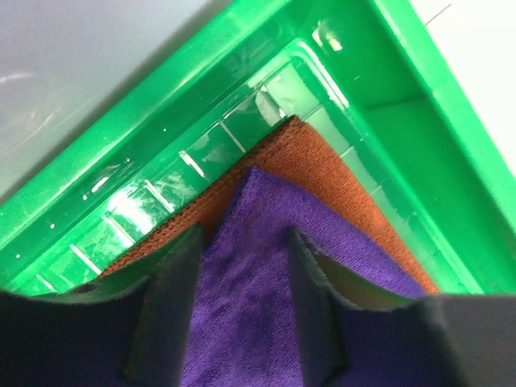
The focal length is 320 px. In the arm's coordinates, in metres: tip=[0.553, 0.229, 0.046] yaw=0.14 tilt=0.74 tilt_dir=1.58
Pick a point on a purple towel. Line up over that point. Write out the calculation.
Purple towel: pixel (258, 202)
Going straight down, the gripper lands at: (244, 233)
Error right in the picture: about 0.006 m
Error up in the picture: about 0.015 m
Picture right, in the arm's axes = (cos(yaw), sin(yaw)) = (cos(0.14), sin(0.14)) = (0.990, 0.140)
Picture up, in the arm's axes = (-sin(yaw), cos(yaw)) = (-0.140, 0.990)
Move = error right * picture right + error up * picture up = 0.006 * (0.990, 0.140) + 0.015 * (-0.140, 0.990) = (0.004, 0.016) m
Target = tip + move = (0.553, 0.229) + (0.004, 0.016) = (0.557, 0.245) m
Length of the move = sqrt(0.004^2 + 0.016^2) = 0.016 m
Lined up to begin with (within 0.02 m)? 0.016 < 0.02, so yes
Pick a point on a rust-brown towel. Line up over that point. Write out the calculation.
Rust-brown towel: pixel (282, 154)
Going straight down, the gripper lands at: (244, 233)
Error right in the picture: about 0.017 m
Error up in the picture: about 0.037 m
Picture right, in the arm's axes = (cos(yaw), sin(yaw)) = (cos(0.14), sin(0.14)) = (0.990, 0.140)
Picture up, in the arm's axes = (-sin(yaw), cos(yaw)) = (-0.140, 0.990)
Move = error right * picture right + error up * picture up = 0.017 * (0.990, 0.140) + 0.037 * (-0.140, 0.990) = (0.012, 0.039) m
Target = tip + move = (0.553, 0.229) + (0.012, 0.039) = (0.565, 0.268) m
Length of the move = sqrt(0.012^2 + 0.039^2) = 0.041 m
Lined up to begin with (within 0.02 m)? 0.041 >= 0.02, so no
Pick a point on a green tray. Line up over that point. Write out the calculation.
Green tray: pixel (403, 121)
Going straight down, the gripper lands at: (244, 233)
Error right in the picture: about 0.065 m
Error up in the picture: about 0.051 m
Picture right, in the arm's axes = (cos(yaw), sin(yaw)) = (cos(0.14), sin(0.14)) = (0.990, 0.140)
Picture up, in the arm's axes = (-sin(yaw), cos(yaw)) = (-0.140, 0.990)
Move = error right * picture right + error up * picture up = 0.065 * (0.990, 0.140) + 0.051 * (-0.140, 0.990) = (0.057, 0.060) m
Target = tip + move = (0.553, 0.229) + (0.057, 0.060) = (0.610, 0.289) m
Length of the move = sqrt(0.057^2 + 0.060^2) = 0.083 m
Lined up to begin with (within 0.02 m)? 0.083 >= 0.02, so no
